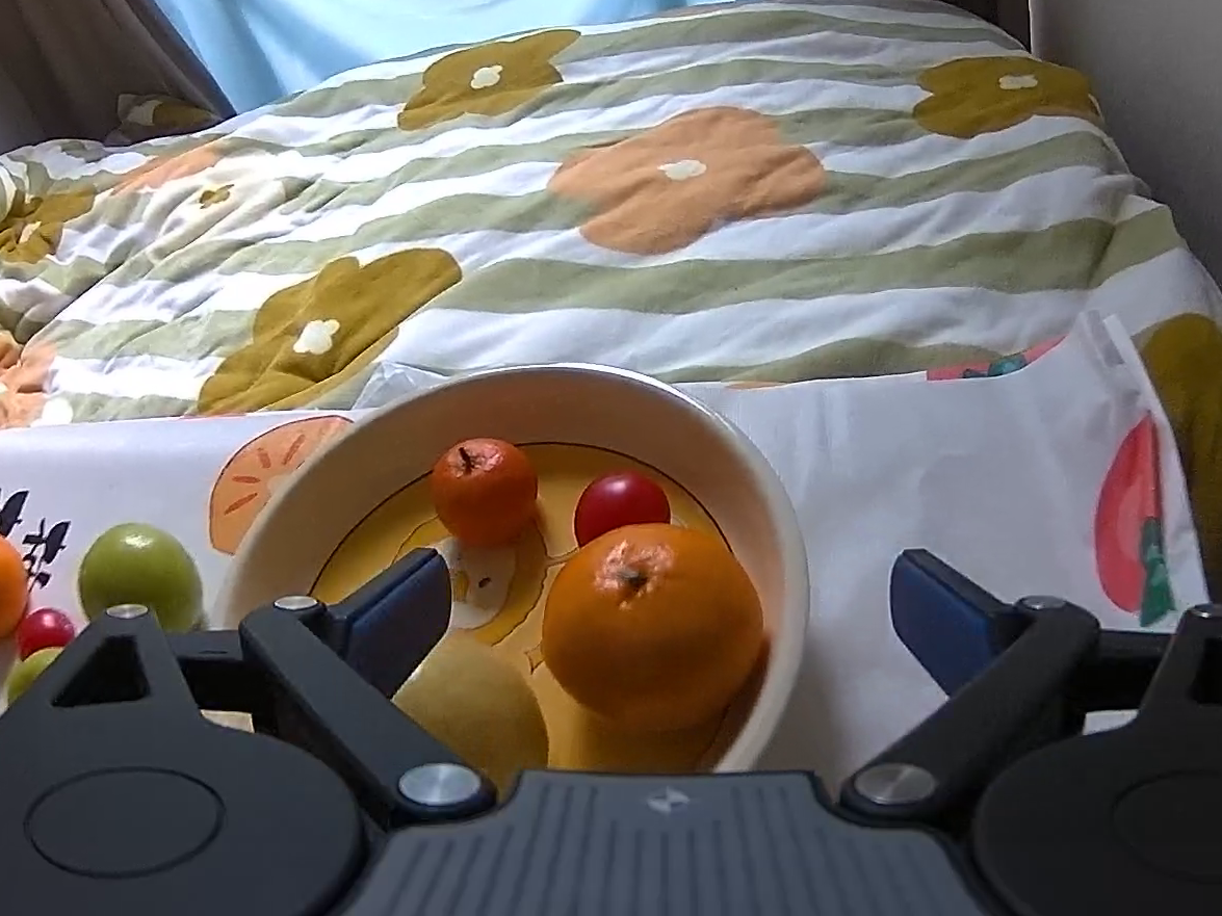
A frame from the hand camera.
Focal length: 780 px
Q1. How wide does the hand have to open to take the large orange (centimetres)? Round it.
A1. Just about 6 centimetres.

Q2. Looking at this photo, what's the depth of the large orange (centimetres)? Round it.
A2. The depth is 19 centimetres.

